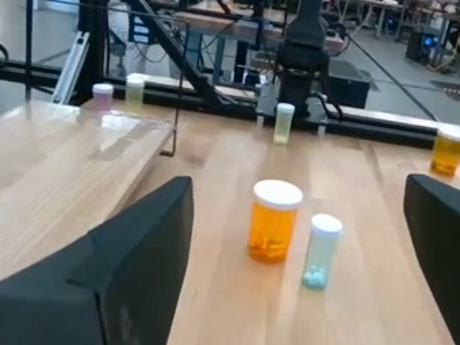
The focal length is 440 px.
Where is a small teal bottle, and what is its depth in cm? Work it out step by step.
Pixel: (326, 227)
Edges: (316, 290), (328, 215)
Size in pixels = √((328 - 316)² + (290 - 215)²) = 76 px
Physical size ≈ 6.9 cm
Depth = focal length × physical size / size in pixels = 440 × 6.9 / 76 = 39.9 cm
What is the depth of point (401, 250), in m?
0.459
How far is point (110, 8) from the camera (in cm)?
76.4
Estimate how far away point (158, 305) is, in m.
0.077
